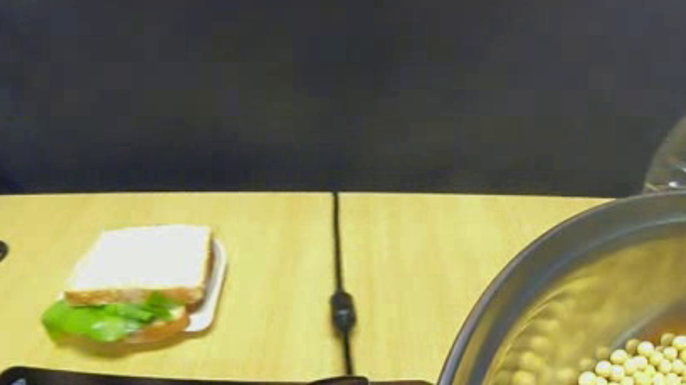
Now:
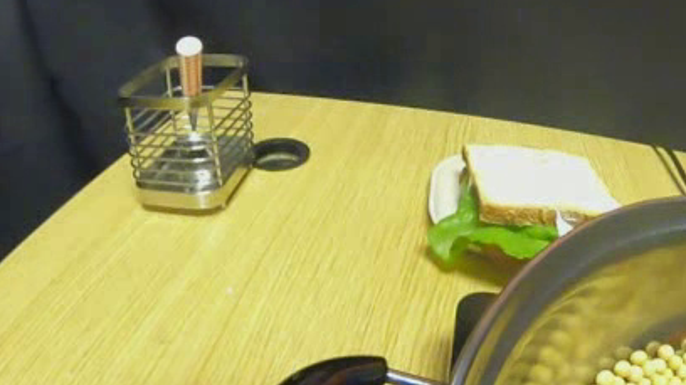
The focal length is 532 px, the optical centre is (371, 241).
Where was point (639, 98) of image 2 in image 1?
[337, 143]
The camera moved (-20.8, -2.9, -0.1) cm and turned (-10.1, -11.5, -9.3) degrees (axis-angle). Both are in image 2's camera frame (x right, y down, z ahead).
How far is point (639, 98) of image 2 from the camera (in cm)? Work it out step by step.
In image 1: (337, 143)
Lens distortion: too large to triangulate
Depth by eye ≈ 54.5 cm
